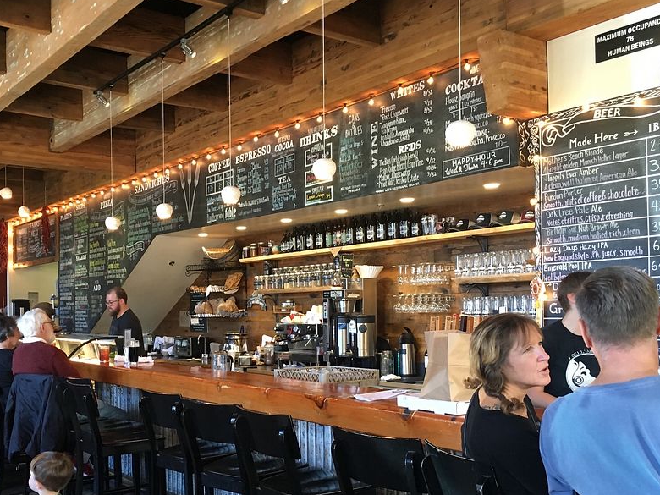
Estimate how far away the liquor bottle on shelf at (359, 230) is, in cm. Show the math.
Endpoints: (360, 220), (359, 243)
Actual span ≈ 20.9 cm
Span in the image = √((360 − 359)² + (243 − 220)²) = 23 px
Focal length ≈ 700 px
Depth = focal length × actual span ÷ span in the image = 700 × 20.9 ÷ 23 = 636.1 cm
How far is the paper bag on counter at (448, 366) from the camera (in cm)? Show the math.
Endpoints: (445, 330), (445, 400)
Actual span ≈ 28.3 cm
Span in the image = 400 − 330 = 70 px
Depth = focal length × actual span ÷ span in the image = 700 × 28.3 ÷ 70 = 283.0 cm
